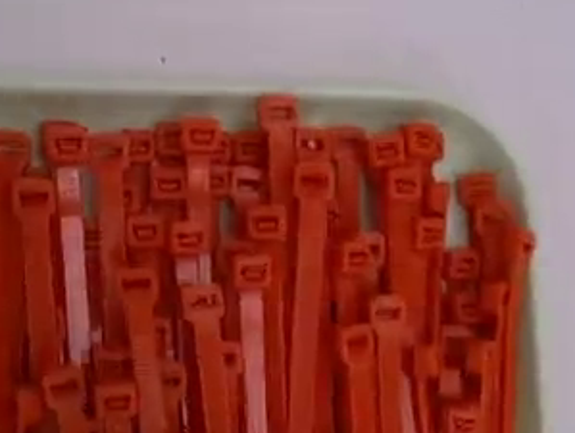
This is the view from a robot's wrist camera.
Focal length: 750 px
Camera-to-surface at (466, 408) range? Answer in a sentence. From the lens, the surface at (466, 408) is about 18.7 centimeters away.
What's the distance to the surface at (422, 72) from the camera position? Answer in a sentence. Measured from the camera, the surface at (422, 72) is 22.0 centimeters away.
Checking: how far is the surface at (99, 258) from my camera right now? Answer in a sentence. Seen from the camera, the surface at (99, 258) lies at a depth of 16.9 centimeters.
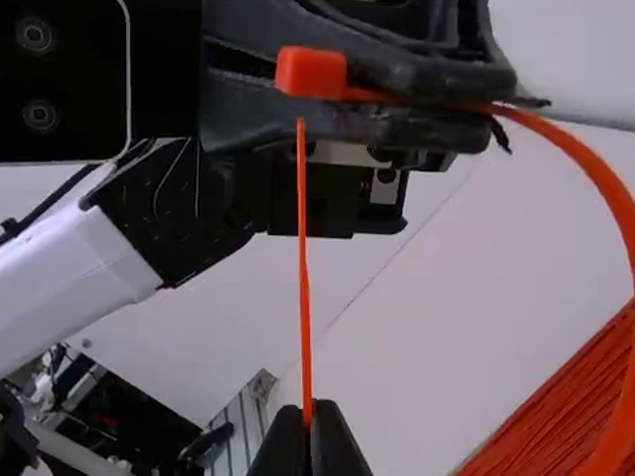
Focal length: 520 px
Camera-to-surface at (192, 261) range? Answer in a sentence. From the lens, the surface at (192, 261) is about 22.9 centimeters away.
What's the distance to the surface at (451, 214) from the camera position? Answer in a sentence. Measured from the camera, the surface at (451, 214) is 83.4 centimeters away.
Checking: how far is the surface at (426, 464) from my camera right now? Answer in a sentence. Seen from the camera, the surface at (426, 464) lies at a depth of 55.6 centimeters.
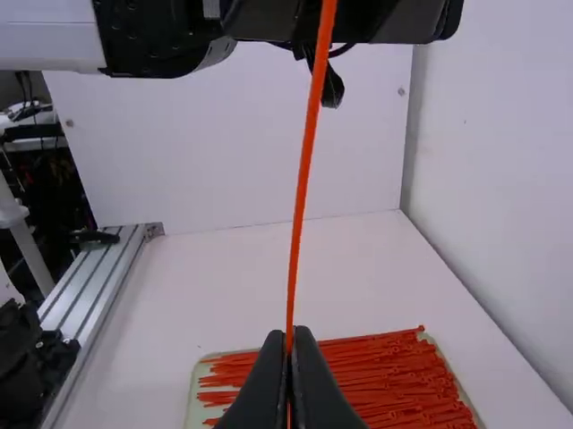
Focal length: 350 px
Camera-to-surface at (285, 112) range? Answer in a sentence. From the lens, the surface at (285, 112) is about 77.8 centimeters away.
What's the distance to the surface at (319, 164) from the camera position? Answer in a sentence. Measured from the camera, the surface at (319, 164) is 84.4 centimeters away.
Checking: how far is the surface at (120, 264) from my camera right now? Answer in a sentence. Seen from the camera, the surface at (120, 264) lies at a depth of 72.4 centimeters.
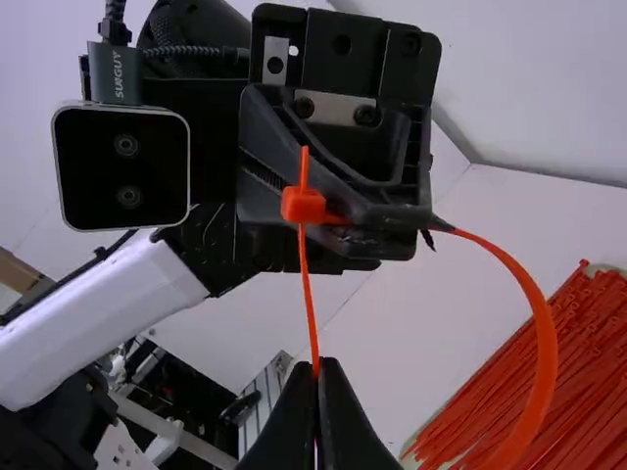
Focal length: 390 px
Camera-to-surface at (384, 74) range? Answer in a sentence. From the lens, the surface at (384, 74) is about 13.5 centimeters away.
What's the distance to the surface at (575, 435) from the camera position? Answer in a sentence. Measured from the camera, the surface at (575, 435) is 38.2 centimeters away.
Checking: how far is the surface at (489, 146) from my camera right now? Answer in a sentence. Seen from the camera, the surface at (489, 146) lies at a depth of 80.0 centimeters.
